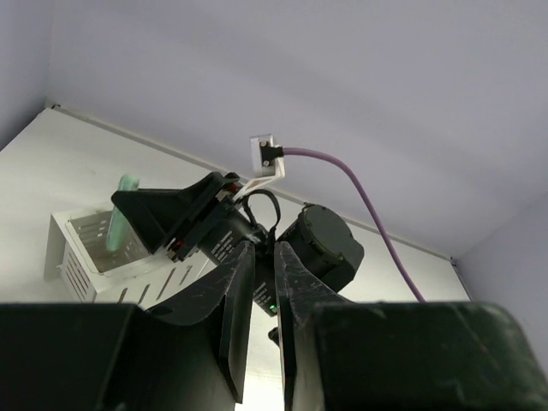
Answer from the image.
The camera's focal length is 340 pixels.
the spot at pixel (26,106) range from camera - 0.593 m
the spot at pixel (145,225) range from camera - 0.329 m
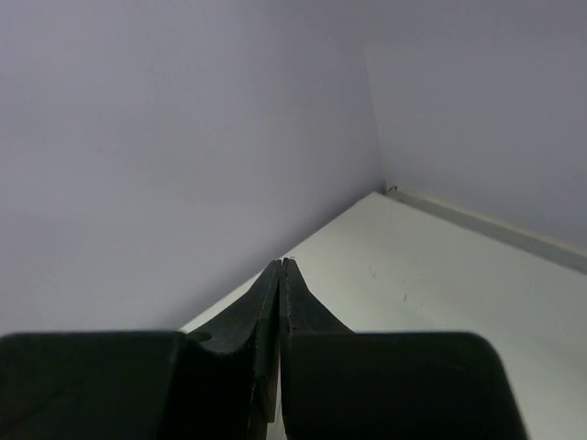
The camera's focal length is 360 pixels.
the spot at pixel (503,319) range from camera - 0.347 m
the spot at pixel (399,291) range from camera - 0.410 m
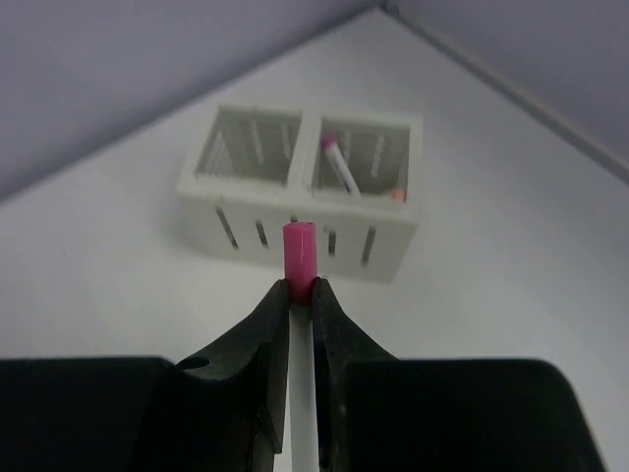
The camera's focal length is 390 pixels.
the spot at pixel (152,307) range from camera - 0.392 m
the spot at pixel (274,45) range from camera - 0.545 m
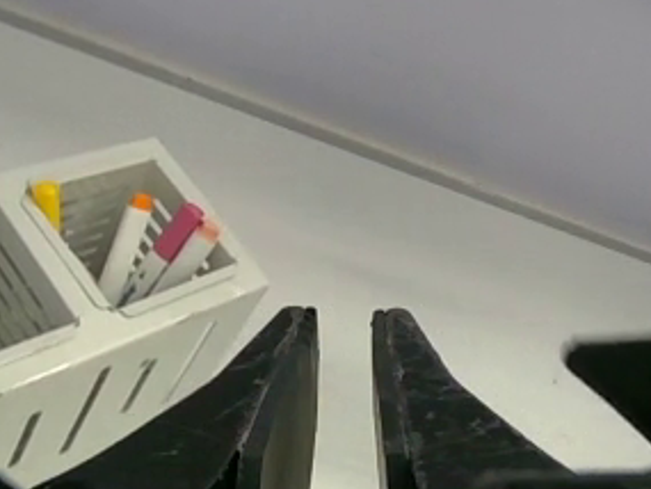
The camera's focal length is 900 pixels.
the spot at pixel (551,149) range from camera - 0.840 m
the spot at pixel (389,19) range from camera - 0.744 m
